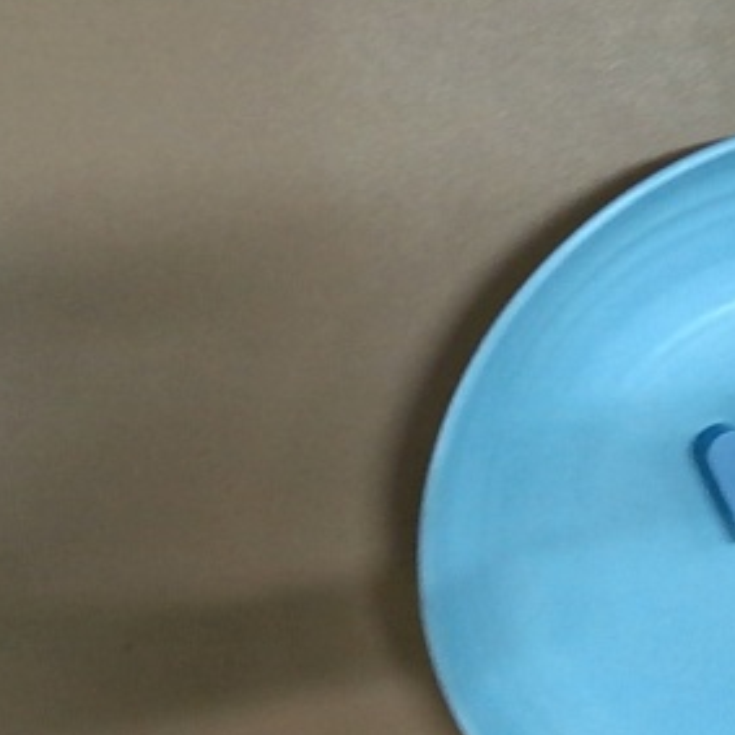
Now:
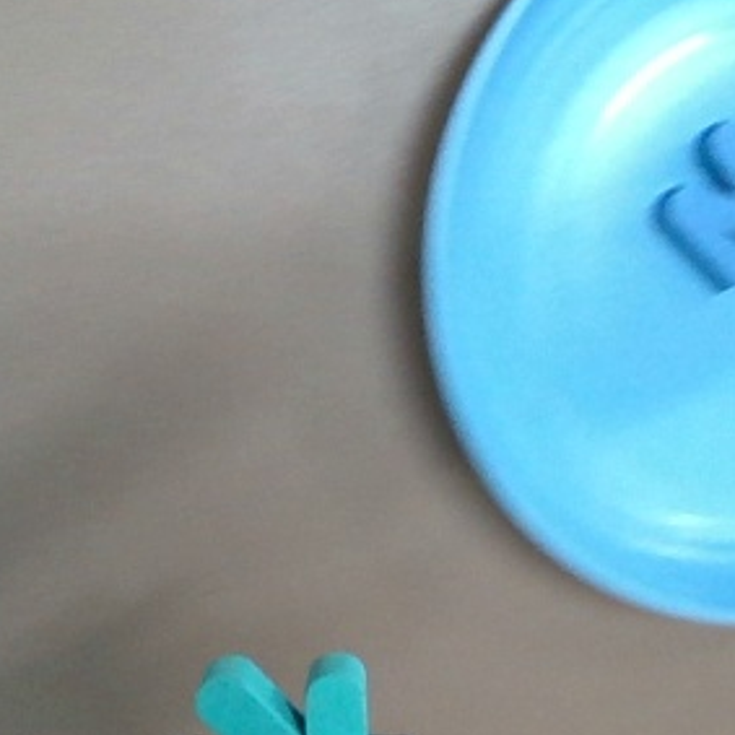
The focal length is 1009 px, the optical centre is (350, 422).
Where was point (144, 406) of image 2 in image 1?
[123, 447]
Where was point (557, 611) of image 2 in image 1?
out of view
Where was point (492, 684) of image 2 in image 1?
out of view
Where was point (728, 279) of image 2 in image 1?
out of view
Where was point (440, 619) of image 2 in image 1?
out of view
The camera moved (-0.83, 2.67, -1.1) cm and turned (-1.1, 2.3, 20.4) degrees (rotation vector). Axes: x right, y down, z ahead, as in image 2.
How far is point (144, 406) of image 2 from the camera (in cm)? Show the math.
Same point in image 1: (123, 447)
Lens distortion: small
Without the rotation = (123, 447) rotated by (1.1, -2.3, -20.4) degrees = (101, 514)
Parallax in y = 514 - 406 = 108 px
Pixels from centre = 514 - 422 = 92 px
Depth = (focal length * move down - pixels from centre * move ahead) / parallax = (1009 * 2.67 - 92 * (-1.1)) / 108 = (2694.03 - (-101.2)) / 108 = 2795.23 / 108 = 25.9 cm
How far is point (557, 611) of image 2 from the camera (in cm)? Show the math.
Same point in image 1: out of view, so can't triangulate
Estimated depth ~ 29.0 cm
